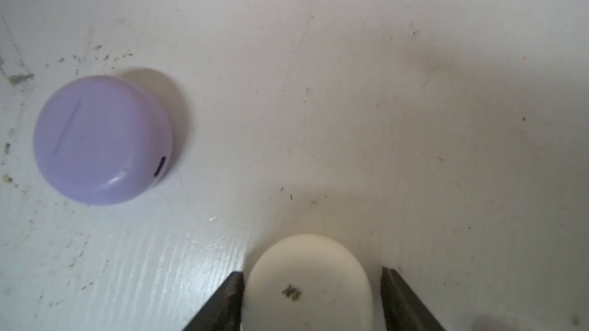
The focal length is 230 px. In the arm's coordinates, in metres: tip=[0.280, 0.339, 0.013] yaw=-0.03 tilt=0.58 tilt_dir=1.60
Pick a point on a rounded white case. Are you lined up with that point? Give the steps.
Rounded white case: at (307, 301)
Spot straight below the gripper: (311, 285)
Offset right in the image ≈ -0.001 m
Offset up in the image ≈ 0.001 m
Image right, in the arm's axes = (cos(yaw), sin(yaw)) = (cos(-0.03), sin(-0.03)) = (1.000, -0.030)
Image up, in the arm's axes = (-sin(yaw), cos(yaw)) = (0.030, 1.000)
Move = offset right × image right + offset up × image up = -0.001 × (1.000, -0.030) + 0.001 × (0.030, 1.000) = (-0.001, 0.001) m
Target = tip + move = (0.280, 0.339) + (-0.001, 0.001) = (0.279, 0.340) m
Distance to move = √((-0.001)² + 0.001²) = 0.001 m
Lined up (within 0.02 m)? 0.001 < 0.02, so yes
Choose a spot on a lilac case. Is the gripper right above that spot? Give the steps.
Lilac case: at (102, 138)
Spot straight below the gripper: (311, 285)
Offset right in the image ≈ -0.080 m
Offset up in the image ≈ 0.054 m
Image right, in the arm's axes = (cos(yaw), sin(yaw)) = (cos(-0.03), sin(-0.03)) = (1.000, -0.030)
Image up, in the arm's axes = (-sin(yaw), cos(yaw)) = (0.030, 1.000)
Move = offset right × image right + offset up × image up = -0.080 × (1.000, -0.030) + 0.054 × (0.030, 1.000) = (-0.078, 0.056) m
Target = tip + move = (0.280, 0.339) + (-0.078, 0.056) = (0.202, 0.395) m
Distance to move = √((-0.078)² + 0.056²) = 0.096 m
Lined up (within 0.02 m)? 0.096 ≥ 0.02, so no
